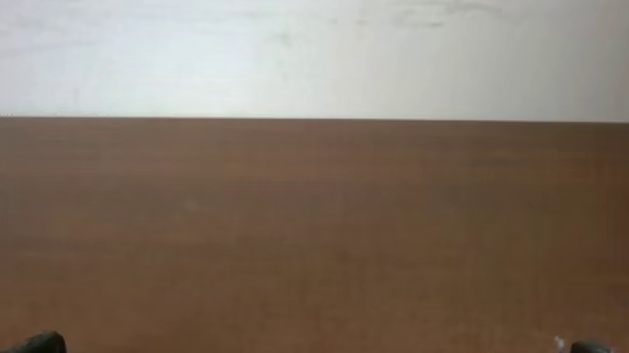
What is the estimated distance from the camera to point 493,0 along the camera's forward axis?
55.1cm

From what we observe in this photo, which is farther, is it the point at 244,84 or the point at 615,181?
the point at 244,84

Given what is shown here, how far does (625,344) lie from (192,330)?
0.272m

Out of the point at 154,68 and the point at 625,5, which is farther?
the point at 154,68

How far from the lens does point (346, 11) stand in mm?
569

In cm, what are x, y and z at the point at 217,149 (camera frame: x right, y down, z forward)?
(-10.5, -2.9, 56.5)

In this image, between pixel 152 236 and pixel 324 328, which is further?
pixel 152 236

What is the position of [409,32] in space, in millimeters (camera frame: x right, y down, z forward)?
(107, -162, 574)

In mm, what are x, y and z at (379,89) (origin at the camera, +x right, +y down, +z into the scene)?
(77, -103, 610)

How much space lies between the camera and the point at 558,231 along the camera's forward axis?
1.368 ft

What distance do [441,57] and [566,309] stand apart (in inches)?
13.11

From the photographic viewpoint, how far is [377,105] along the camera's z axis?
0.620 meters

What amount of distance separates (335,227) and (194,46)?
0.303 m

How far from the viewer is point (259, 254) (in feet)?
1.318

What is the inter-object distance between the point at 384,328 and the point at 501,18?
38.8cm

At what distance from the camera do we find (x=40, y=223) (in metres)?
0.445

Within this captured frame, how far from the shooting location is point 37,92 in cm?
64.8

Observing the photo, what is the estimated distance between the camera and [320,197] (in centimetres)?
47.3

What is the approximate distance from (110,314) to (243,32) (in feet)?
1.172

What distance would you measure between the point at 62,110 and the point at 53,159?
0.127 metres

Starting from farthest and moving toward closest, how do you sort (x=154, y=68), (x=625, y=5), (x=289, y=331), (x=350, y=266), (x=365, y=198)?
(x=154, y=68) → (x=625, y=5) → (x=365, y=198) → (x=350, y=266) → (x=289, y=331)

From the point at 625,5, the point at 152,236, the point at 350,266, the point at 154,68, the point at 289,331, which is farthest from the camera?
the point at 154,68

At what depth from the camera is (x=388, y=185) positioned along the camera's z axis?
0.487 m
